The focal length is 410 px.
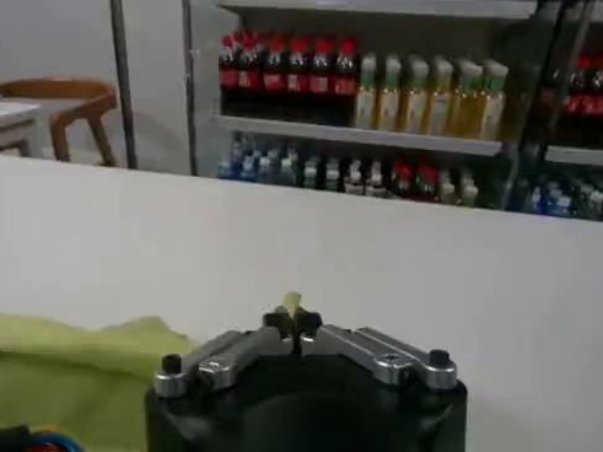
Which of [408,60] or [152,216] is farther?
[408,60]

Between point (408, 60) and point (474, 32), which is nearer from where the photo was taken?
point (408, 60)

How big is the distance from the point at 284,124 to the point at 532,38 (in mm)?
697

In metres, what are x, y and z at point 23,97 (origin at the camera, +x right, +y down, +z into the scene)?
(-1.179, -0.543, 1.665)

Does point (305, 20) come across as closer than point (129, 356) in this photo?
No

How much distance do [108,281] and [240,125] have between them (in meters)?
0.996

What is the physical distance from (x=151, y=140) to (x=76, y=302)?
6.026 ft

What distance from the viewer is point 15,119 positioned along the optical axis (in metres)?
0.943

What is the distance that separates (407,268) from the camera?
407 mm

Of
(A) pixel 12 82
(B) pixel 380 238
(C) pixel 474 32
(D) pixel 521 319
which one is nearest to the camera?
(D) pixel 521 319

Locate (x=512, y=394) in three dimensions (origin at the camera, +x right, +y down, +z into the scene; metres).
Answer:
(0.139, 0.111, 0.271)

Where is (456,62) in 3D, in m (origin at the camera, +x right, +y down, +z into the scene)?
(0.456, -0.483, 1.228)

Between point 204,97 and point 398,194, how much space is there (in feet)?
2.284

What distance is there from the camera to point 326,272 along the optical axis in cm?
39.2

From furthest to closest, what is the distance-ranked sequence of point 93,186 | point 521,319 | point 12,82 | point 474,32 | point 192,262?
1. point 12,82
2. point 474,32
3. point 93,186
4. point 192,262
5. point 521,319

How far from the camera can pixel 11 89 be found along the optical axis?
164.6 cm

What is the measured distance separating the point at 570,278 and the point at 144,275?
1.352ft

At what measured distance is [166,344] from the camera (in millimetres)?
280

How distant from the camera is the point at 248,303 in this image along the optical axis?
0.340 m

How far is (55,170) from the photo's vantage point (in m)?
0.594

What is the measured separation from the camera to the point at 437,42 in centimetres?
143.2

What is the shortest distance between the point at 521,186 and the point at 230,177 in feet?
2.895

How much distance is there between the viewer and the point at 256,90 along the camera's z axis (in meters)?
1.261
